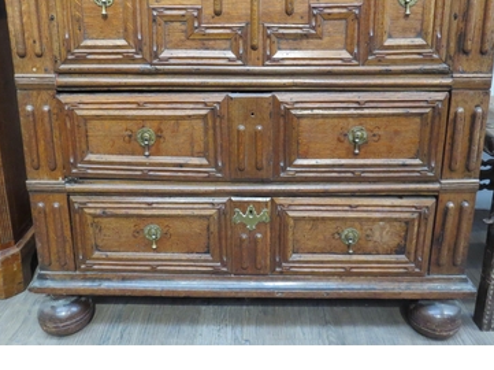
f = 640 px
The depth of the carved wooden furniture at (253, 92) is 1.37m.
The longest side of the bun foot at (65, 314) is approximately 0.13m.
Measured end to end, the middle drawer at (256, 136) is approximately 0.82m.
The estimate for the length of the bottom drawer at (255, 235) is 0.81m.
The scene depth at the middle drawer at (256, 136) is 1.39m.
